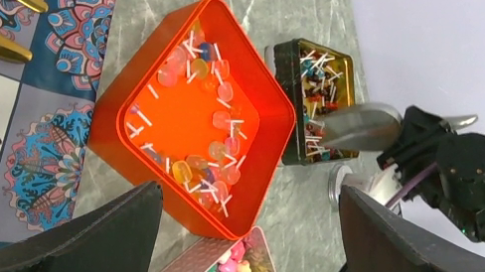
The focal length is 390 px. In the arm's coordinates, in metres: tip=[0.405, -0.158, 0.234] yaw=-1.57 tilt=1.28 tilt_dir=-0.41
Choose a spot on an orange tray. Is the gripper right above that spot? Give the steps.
Orange tray: pixel (181, 112)
Going straight down, the gripper lands at: (21, 203)
Error right in the image ≈ 0.140 m
Error up in the image ≈ 0.100 m
Image right, in the arm's axes = (cos(yaw), sin(yaw)) = (cos(-1.57), sin(-1.57)) = (0.001, -1.000)
Image up, in the arm's axes = (-sin(yaw), cos(yaw)) = (1.000, 0.001)
Move = error right × image right + error up × image up = 0.140 × (0.001, -1.000) + 0.100 × (1.000, 0.001) = (0.100, -0.140) m
Goal = tip + move = (0.405, -0.158) + (0.100, -0.140) = (0.505, -0.298) m
Distance to move = √(0.100² + (-0.140)²) = 0.172 m
Lined up (within 0.02 m)? 0.172 ≥ 0.02, so no
